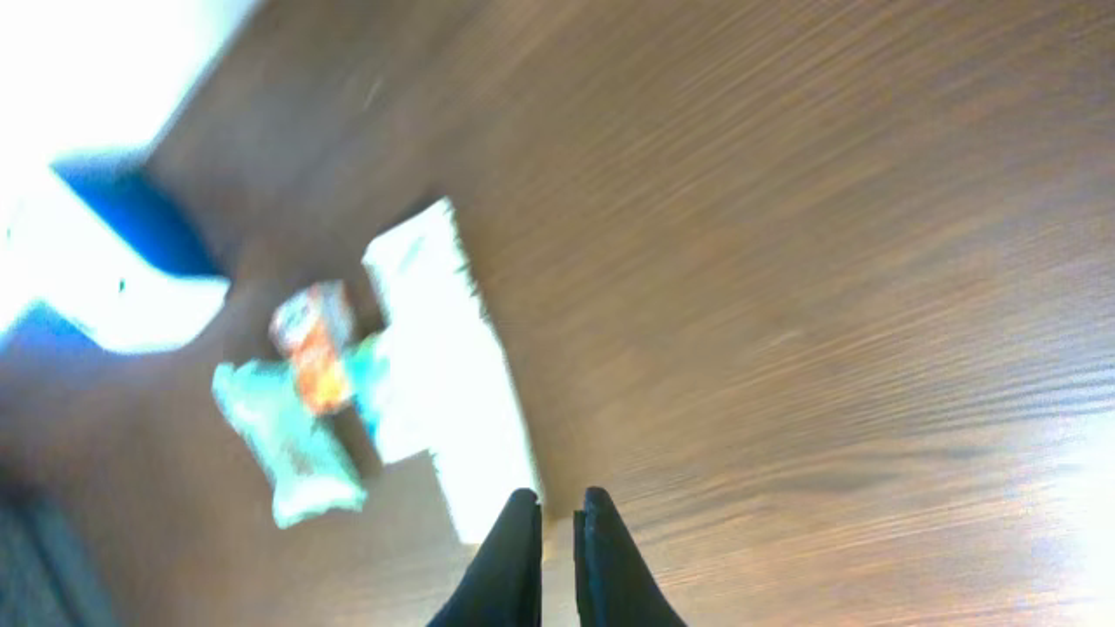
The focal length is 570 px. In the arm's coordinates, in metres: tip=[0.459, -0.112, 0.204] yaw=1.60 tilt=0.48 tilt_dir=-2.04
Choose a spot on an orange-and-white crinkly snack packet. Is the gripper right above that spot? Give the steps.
Orange-and-white crinkly snack packet: at (310, 321)
Spot straight below the gripper: (731, 301)
Gap right in the picture ≈ -0.267 m
Gap up in the picture ≈ -0.031 m
Picture right, in the arm's axes = (cos(yaw), sin(yaw)) = (cos(1.60), sin(1.60)) = (-0.029, 1.000)
Picture up, in the arm's axes = (-sin(yaw), cos(yaw)) = (-1.000, -0.029)
Move = gap right · picture right + gap up · picture up = -0.267 · (-0.029, 1.000) + (-0.031) · (-1.000, -0.029) = (0.039, -0.266) m
Goal = tip + move = (0.459, -0.112) + (0.039, -0.266) = (0.498, -0.378) m
Length of the move = √(0.039² + (-0.266)²) = 0.269 m
Lined up (within 0.02 m)? 0.269 ≥ 0.02, so no
